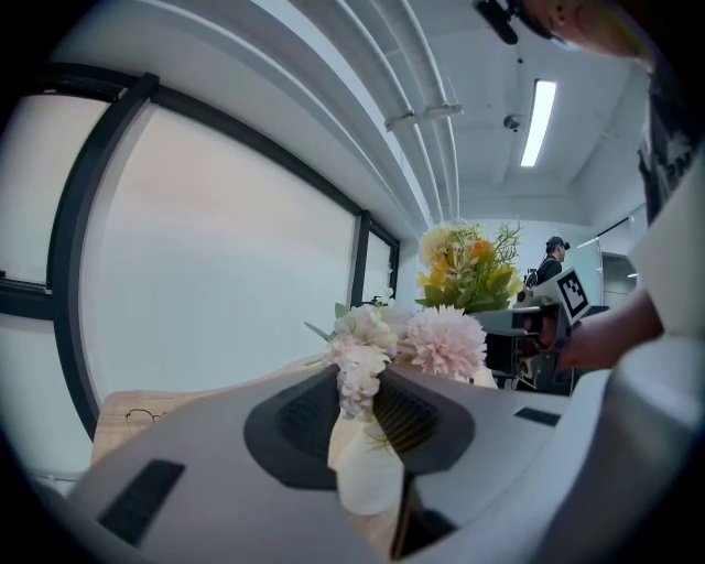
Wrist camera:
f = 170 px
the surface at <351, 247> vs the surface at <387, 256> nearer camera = surface at <351, 247>
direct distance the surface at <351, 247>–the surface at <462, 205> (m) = 2.61
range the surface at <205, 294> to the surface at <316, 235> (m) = 0.75
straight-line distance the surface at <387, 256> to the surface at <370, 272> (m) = 0.49
